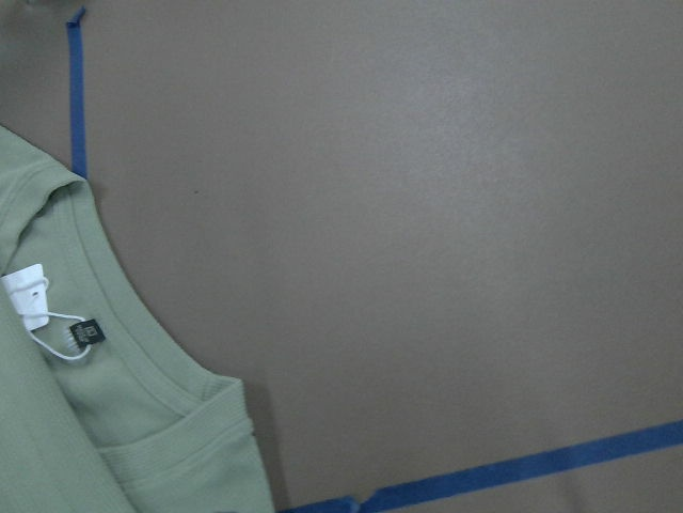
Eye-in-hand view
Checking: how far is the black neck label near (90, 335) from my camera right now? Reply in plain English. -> The distance from the camera to the black neck label near (90, 335) is 27.4 cm.
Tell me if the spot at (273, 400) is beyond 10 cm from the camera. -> yes
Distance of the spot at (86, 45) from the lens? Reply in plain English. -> Seen from the camera, the spot at (86, 45) lies at a depth of 34.9 cm.
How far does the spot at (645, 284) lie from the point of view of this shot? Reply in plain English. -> The spot at (645, 284) sits 24.6 cm from the camera.
